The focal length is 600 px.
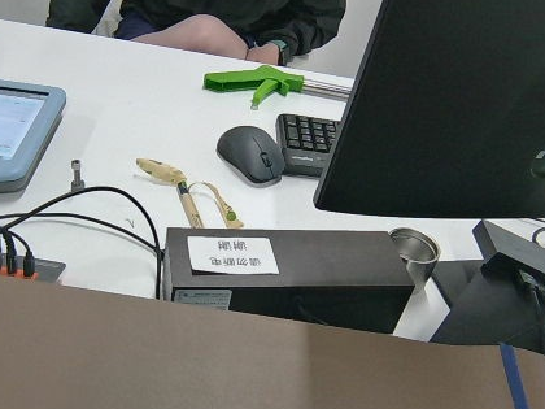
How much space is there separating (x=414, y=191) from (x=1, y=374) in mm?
346

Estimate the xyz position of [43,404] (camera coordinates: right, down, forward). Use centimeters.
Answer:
(-14.1, 12.3, 35.5)

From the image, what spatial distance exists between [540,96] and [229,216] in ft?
1.155

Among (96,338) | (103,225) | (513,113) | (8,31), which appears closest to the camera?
(96,338)

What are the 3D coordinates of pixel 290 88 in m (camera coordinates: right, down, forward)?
(0.027, -0.186, 0.984)

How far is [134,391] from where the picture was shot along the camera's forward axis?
37.5cm

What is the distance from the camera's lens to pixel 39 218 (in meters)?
0.638

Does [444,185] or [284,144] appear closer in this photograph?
[444,185]

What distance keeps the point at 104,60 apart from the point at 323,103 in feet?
1.174

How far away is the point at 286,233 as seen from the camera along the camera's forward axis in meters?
0.590

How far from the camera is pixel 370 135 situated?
467mm

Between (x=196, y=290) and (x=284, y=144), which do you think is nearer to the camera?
(x=196, y=290)

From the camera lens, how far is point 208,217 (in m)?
0.693

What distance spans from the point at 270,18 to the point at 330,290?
106.7 centimetres

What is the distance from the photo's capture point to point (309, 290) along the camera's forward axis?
537mm

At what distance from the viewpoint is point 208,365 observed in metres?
0.402

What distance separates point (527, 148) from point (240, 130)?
39.1 centimetres

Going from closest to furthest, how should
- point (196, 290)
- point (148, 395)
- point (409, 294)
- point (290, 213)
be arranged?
point (148, 395) → point (196, 290) → point (409, 294) → point (290, 213)

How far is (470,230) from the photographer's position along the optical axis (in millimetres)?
765

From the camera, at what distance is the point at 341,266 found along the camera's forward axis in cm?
56.5

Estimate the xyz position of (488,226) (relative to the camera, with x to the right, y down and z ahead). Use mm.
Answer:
(231, 24, 660)

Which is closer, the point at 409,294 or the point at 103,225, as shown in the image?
the point at 409,294

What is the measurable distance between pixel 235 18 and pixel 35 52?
0.594 m
